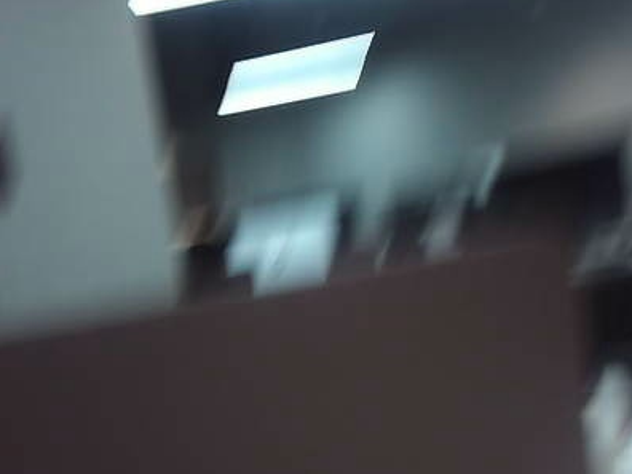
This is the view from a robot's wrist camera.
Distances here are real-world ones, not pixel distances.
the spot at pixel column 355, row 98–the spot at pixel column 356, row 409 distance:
3.79 metres.
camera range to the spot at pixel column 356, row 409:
0.79 metres.
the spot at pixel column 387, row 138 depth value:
4.40 metres.
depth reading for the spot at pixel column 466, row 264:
0.79 metres.
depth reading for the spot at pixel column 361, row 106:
4.43 metres.
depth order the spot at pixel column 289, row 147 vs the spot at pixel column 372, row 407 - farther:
The spot at pixel column 289, row 147.
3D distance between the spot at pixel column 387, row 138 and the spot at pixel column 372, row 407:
3.71 metres.
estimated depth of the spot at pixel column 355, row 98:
4.44 metres.
